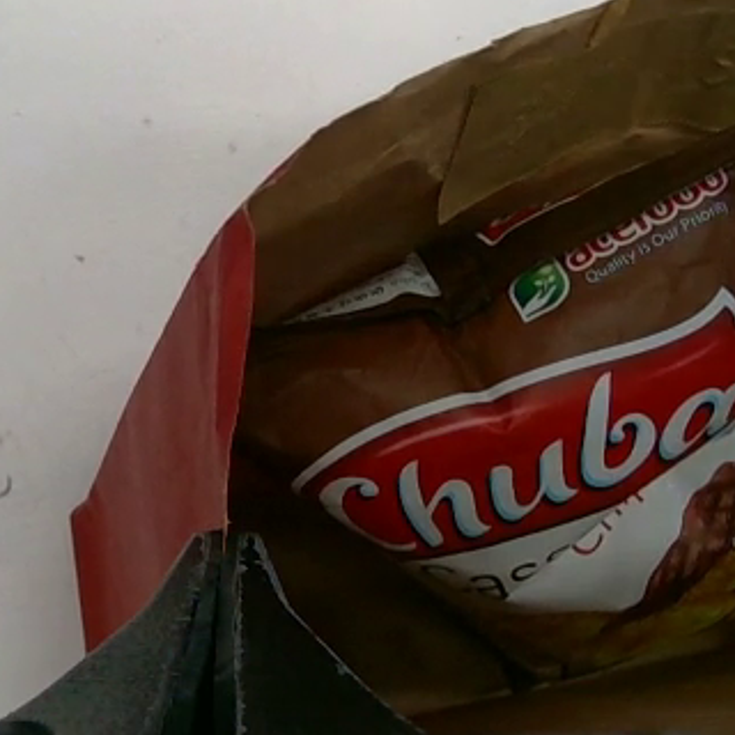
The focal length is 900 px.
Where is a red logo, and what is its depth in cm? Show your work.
Location: (472, 472)
Edges: (514, 380), (567, 520)
Apparent span = √((567 - 514)² + (520 - 380)²) = 150 px
True span ≈ 4.0 cm
Depth = focal length · true span / apparent span = 900 · 4.0 / 150 = 24.0 cm
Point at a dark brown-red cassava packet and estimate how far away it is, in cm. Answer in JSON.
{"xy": [536, 409], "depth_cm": 22.3}
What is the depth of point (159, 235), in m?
0.428
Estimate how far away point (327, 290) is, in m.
0.238
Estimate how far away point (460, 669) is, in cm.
32.9
